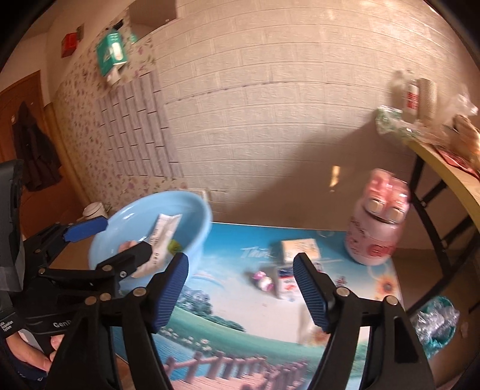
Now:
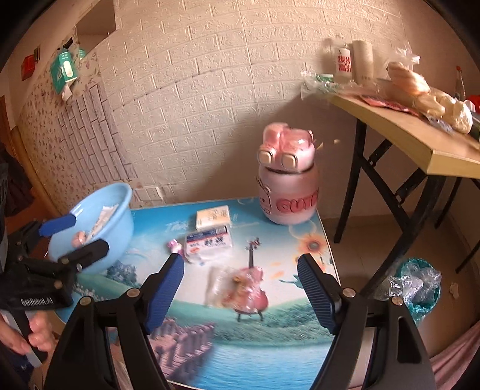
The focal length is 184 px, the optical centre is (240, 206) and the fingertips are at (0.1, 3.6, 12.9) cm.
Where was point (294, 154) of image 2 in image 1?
[400, 209]
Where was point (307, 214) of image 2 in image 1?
[386, 257]
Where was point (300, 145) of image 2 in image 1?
[402, 199]
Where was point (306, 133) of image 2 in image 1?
[401, 183]
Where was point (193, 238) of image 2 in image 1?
[286, 274]
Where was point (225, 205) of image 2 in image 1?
[312, 238]
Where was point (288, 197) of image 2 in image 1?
[381, 243]
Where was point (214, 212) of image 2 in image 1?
[301, 244]
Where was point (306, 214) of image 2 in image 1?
[385, 258]
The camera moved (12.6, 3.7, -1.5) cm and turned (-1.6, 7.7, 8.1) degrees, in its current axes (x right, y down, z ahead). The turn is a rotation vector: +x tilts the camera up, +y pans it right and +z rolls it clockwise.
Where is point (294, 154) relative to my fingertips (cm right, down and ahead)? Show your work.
In image 1: (400, 209)
Lens distortion: too large to triangulate
Estimated depth ≈ 22.6 cm
Right of the camera ≈ 7.0 cm
Down from the camera ≈ -6.8 cm
Offset = (right, down, depth) - fingertips = (7.0, -6.8, 22.6) - (0.1, 3.6, 12.9) = (6.9, -10.4, 9.7) cm
If I closed now, would that point be between the fingertips? no
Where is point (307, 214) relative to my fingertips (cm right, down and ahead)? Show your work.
In image 1: (386, 257)
Lens distortion: too large to triangulate
Estimated depth ≈ 29.4 cm
Right of the camera ≈ 11.3 cm
Down from the camera ≈ 1.4 cm
Offset = (right, down, depth) - fingertips = (11.3, 1.4, 29.4) - (0.1, 3.6, 12.9) = (11.2, -2.2, 16.5) cm
If I closed now, would that point be between the fingertips? no
